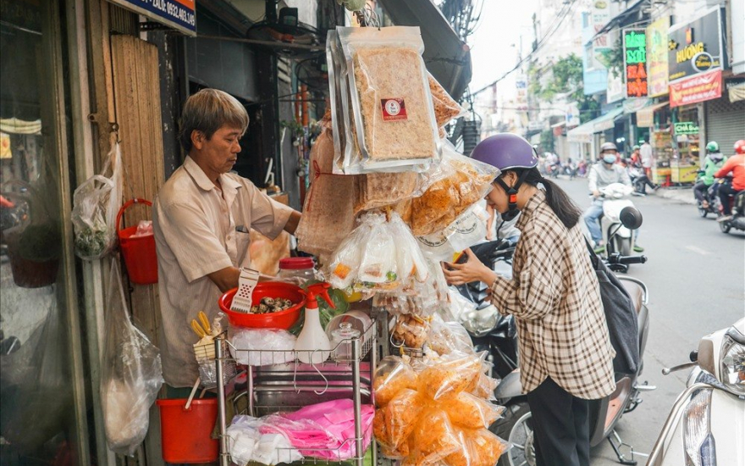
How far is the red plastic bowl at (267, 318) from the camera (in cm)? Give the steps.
Opposite edges: (217, 302), (304, 306)
True size ~ 28.3 cm
Size in the image = sqrt((304 - 217)**2 + (306 - 302)**2) = 87 px
Focal length ~ 640 px
Distance from the camera = focal length * true size / size in the image = 640 * 28.3 / 87 = 208.2 cm
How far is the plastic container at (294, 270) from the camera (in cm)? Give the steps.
Opposite edges: (278, 271), (315, 271)
True size ~ 15.4 cm
Size in the image = 315 - 278 = 37 px
Distance from the camera = focal length * true size / size in the image = 640 * 15.4 / 37 = 266.4 cm
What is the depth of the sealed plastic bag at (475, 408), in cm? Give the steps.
Opposite edges: (442, 400), (494, 422)
True size ~ 20.0 cm
Size in the image = sqrt((494 - 442)**2 + (422 - 400)**2) = 56 px
Distance from the camera = focal length * true size / size in the image = 640 * 20.0 / 56 = 228.6 cm
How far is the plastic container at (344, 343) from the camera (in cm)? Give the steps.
Opposite edges: (345, 320), (345, 360)
True size ~ 13.0 cm
Size in the image = 360 - 320 = 40 px
Distance from the camera = focal length * true size / size in the image = 640 * 13.0 / 40 = 208.0 cm
